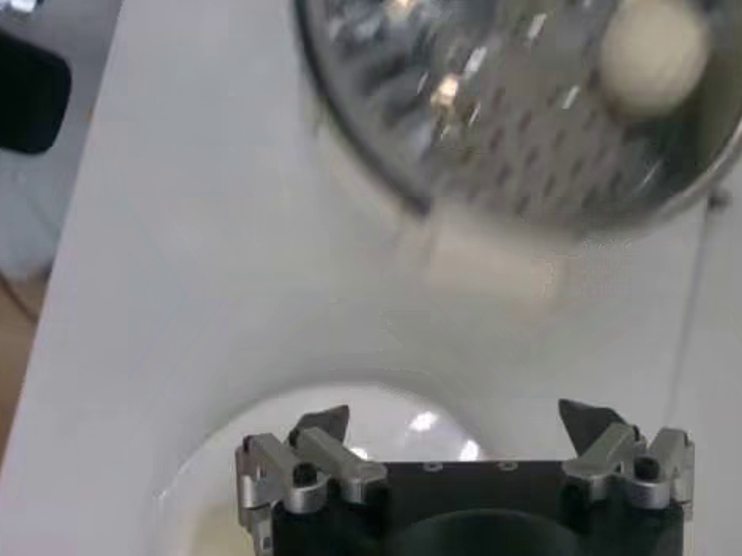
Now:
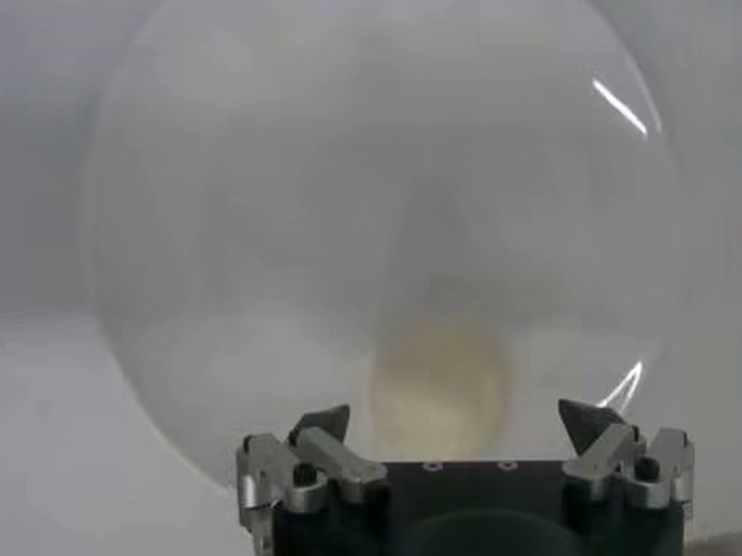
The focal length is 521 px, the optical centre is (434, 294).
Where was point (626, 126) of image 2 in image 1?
hidden
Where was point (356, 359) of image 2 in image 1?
out of view
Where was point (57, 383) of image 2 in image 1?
out of view
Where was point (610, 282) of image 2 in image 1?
out of view
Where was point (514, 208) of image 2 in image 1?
hidden
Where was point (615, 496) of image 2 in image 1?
on the gripper
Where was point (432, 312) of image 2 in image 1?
out of view
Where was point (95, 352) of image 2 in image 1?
out of view
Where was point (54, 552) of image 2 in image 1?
out of view
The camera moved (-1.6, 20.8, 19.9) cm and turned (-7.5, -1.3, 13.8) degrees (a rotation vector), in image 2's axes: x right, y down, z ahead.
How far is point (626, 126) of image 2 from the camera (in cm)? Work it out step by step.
In image 1: hidden, so can't triangulate
Depth by eye ~ 31.0 cm
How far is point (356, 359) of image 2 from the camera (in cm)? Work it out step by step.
In image 1: out of view, so can't triangulate
Depth by eye ~ 28.3 cm
